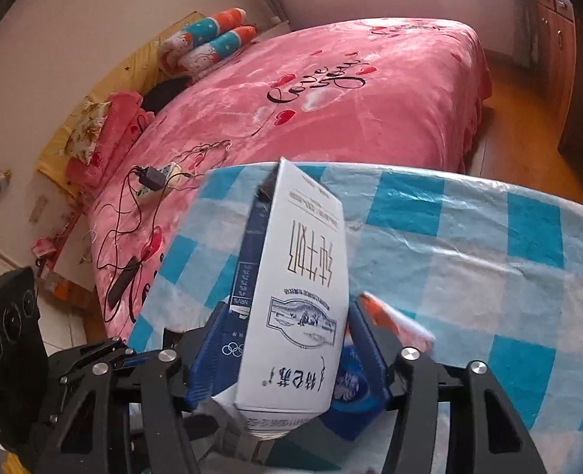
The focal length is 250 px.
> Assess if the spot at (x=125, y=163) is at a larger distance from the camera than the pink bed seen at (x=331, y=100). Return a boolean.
true
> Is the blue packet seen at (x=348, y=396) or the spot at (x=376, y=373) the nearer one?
the spot at (x=376, y=373)
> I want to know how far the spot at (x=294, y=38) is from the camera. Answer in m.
roughly 1.062 meters
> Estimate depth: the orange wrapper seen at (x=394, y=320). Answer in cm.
roughly 11.9 centimeters
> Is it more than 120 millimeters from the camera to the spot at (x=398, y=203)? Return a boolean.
true
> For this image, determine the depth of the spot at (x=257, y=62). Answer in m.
roughly 0.987 meters
